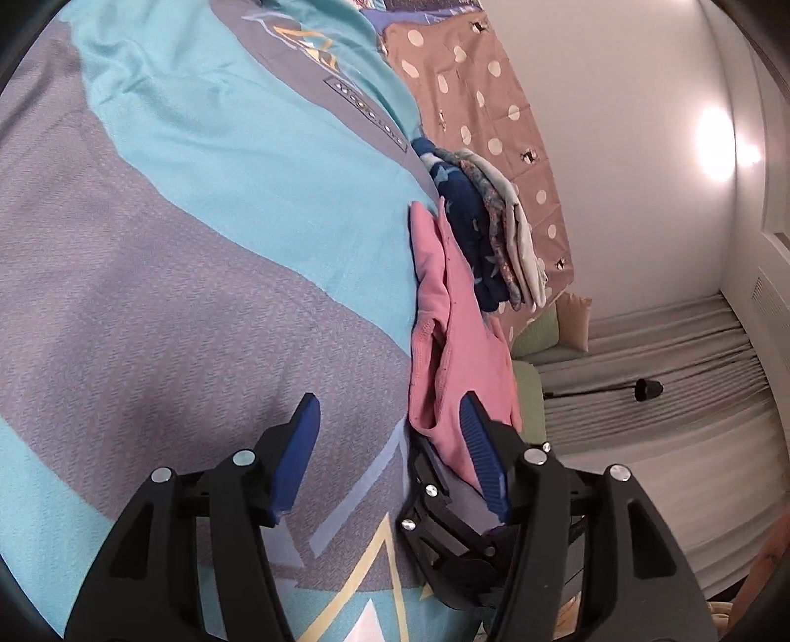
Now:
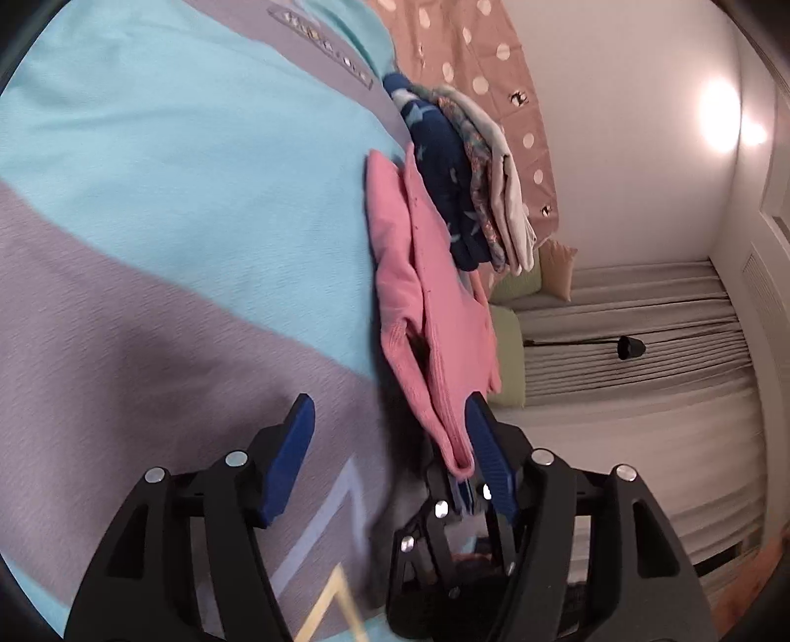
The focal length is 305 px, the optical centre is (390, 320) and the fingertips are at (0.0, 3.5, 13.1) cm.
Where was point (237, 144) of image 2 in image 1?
[323, 187]
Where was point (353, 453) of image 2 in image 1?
[403, 417]
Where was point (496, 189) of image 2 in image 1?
[510, 233]
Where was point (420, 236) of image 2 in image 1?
[451, 265]
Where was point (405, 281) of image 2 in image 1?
[438, 294]
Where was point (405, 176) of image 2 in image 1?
[439, 221]
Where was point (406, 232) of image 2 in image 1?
[441, 261]
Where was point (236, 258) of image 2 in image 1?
[327, 262]
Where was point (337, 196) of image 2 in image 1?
[391, 233]
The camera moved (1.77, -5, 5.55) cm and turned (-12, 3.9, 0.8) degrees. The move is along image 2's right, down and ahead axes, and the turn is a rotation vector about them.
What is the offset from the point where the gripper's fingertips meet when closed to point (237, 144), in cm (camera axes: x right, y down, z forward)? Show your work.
Same point in image 1: (323, 187)
Lens distortion: too large to triangulate
Depth ≈ 12.8 cm
Right of the camera ≈ -8.2 cm
Down from the camera ≈ -9.5 cm
From the fingertips = (right, down, depth) - fingertips = (-8.2, -9.5, 12.8) - (0.0, 3.5, 13.1) = (-8.2, -13.0, -0.3) cm
Between the fingers? no
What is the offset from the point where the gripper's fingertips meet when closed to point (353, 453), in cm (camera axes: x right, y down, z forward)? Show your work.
Same point in image 1: (403, 417)
Lens distortion: small
Without the rotation = (403, 417) rotated by (12, -3.9, -0.8) degrees = (383, 350)
Shift in y = 350 - 453 = -103 px
Pixels from centre = 350 - 320 = 30 px
Depth = (focal length * move down - pixels from centre * move ahead) / shift = (305 * (-5) - 30 * 5.55) / (-103) = (-1525 - 166.5) / (-103) = -1691.5 / (-103) = 16.4 cm
Right of the camera ≈ -2.1 cm
Down from the camera ≈ 7.7 cm
From the fingertips = (right, down, depth) - fingertips = (-2.1, 7.7, 16.4) - (0.0, 3.5, 13.1) = (-2.1, 4.2, 3.3) cm
Between the fingers? no
